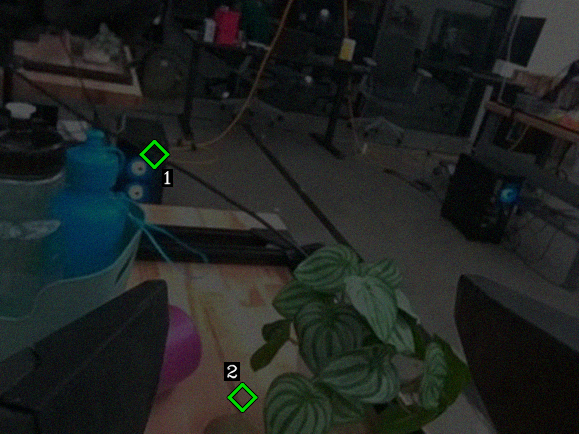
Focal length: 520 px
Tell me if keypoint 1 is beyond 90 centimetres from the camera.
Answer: Yes
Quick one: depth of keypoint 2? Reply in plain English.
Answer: From where the picture was taken, keypoint 2 is about 48.9 centimetres away.
